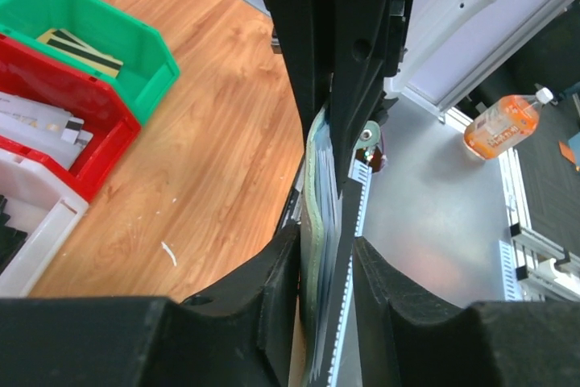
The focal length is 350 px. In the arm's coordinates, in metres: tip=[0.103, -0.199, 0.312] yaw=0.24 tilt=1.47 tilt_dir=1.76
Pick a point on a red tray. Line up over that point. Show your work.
Red tray: pixel (18, 72)
Spot straight below the gripper: (198, 348)
Error right in the picture ≈ -0.258 m
Error up in the picture ≈ 0.249 m
Picture right, in the arm's axes = (cos(yaw), sin(yaw)) = (cos(0.24), sin(0.24)) = (0.971, 0.238)
Picture up, in the arm's axes = (-sin(yaw), cos(yaw)) = (-0.238, 0.971)
Move = error right × picture right + error up × picture up = -0.258 × (0.971, 0.238) + 0.249 × (-0.238, 0.971) = (-0.310, 0.180) m
New position = tip + move = (0.103, -0.199) + (-0.310, 0.180) = (-0.207, -0.019) m
Length of the move = √((-0.310)² + 0.180²) = 0.358 m
Lined up already (within 0.02 m)? 0.358 ≥ 0.02, so no
